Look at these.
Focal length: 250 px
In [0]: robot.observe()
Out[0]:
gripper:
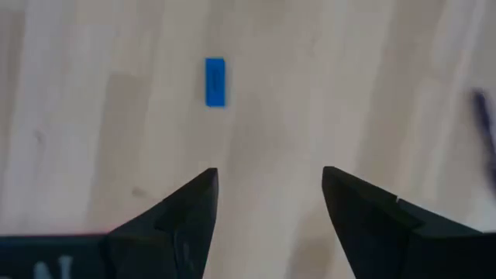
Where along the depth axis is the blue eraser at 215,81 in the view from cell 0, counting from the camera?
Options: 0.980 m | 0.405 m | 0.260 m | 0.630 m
0.260 m
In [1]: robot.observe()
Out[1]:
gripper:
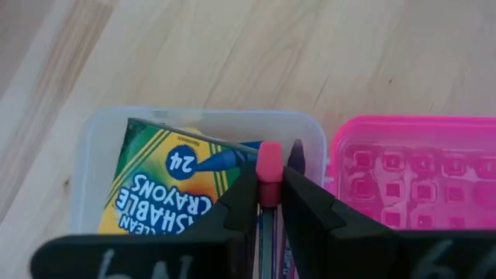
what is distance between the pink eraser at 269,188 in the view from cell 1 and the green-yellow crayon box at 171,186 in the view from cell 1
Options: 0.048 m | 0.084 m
0.048 m
